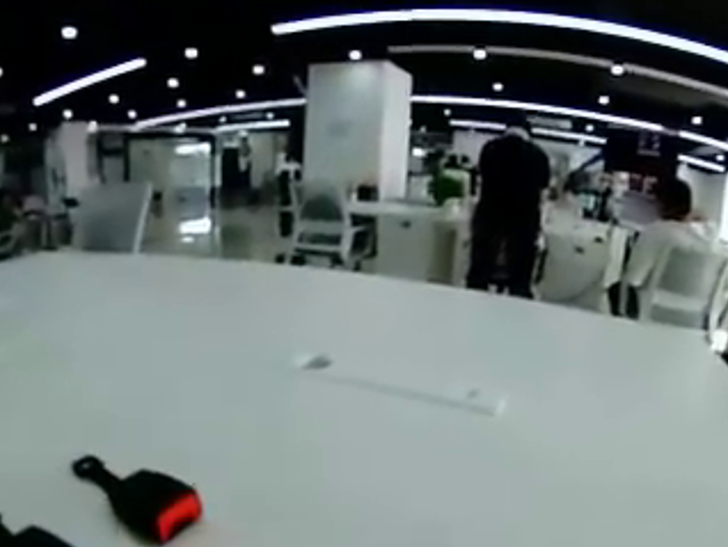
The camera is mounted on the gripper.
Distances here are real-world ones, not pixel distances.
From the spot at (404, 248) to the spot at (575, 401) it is 268.4 centimeters.
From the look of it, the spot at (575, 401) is 59.4 centimeters from the camera.
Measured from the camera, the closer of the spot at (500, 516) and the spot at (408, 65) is the spot at (500, 516).
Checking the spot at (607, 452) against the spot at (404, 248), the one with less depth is the spot at (607, 452).
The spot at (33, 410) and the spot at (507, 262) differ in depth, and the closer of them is the spot at (33, 410).
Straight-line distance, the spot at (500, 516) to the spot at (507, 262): 240.8 centimeters.
